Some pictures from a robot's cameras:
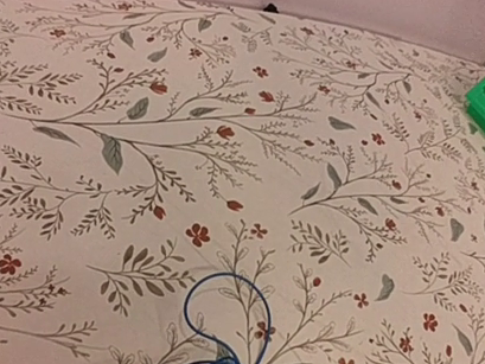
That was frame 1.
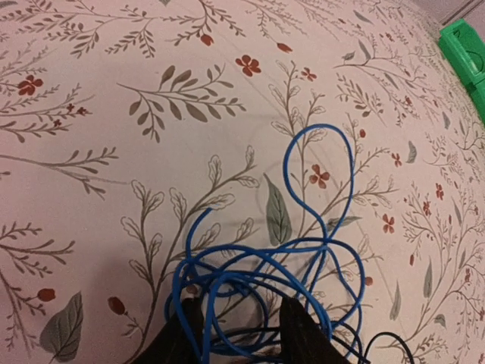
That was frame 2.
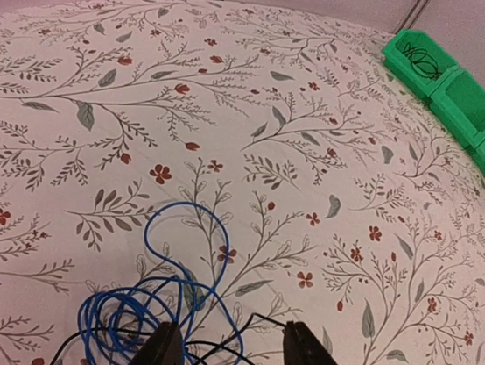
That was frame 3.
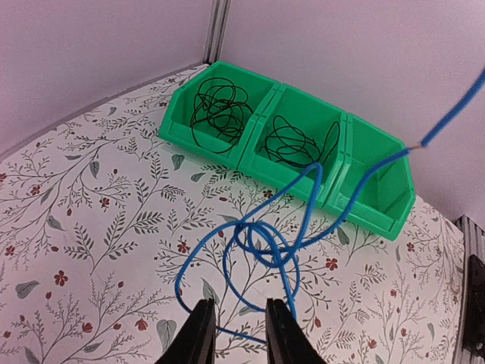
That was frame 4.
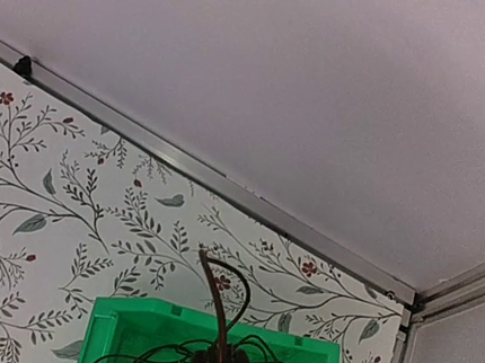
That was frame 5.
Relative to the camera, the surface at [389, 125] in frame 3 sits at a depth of 0.374 m.
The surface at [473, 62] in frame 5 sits 0.222 m from the camera.
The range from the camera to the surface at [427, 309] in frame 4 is 0.270 m.
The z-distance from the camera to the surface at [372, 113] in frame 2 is 0.179 m.
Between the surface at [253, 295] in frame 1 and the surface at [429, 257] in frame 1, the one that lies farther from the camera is the surface at [429, 257] in frame 1.
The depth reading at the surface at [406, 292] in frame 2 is 0.139 m.
